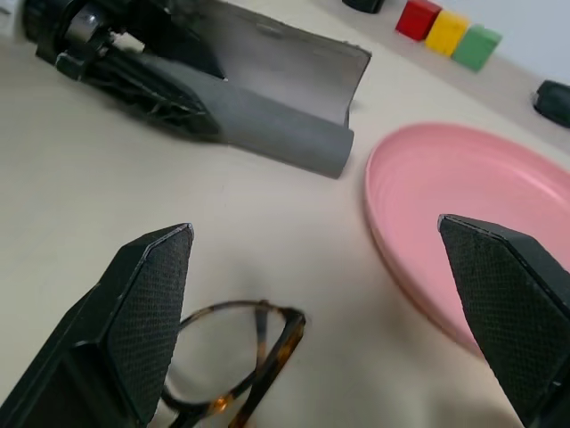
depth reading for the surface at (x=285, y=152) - 22.9 centimeters
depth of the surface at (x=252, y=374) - 14.0 centimeters
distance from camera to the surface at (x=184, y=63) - 25.2 centimeters
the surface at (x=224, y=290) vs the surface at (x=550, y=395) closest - the surface at (x=550, y=395)
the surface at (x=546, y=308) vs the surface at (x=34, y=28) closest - the surface at (x=546, y=308)
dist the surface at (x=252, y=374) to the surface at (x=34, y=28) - 21.7 centimeters
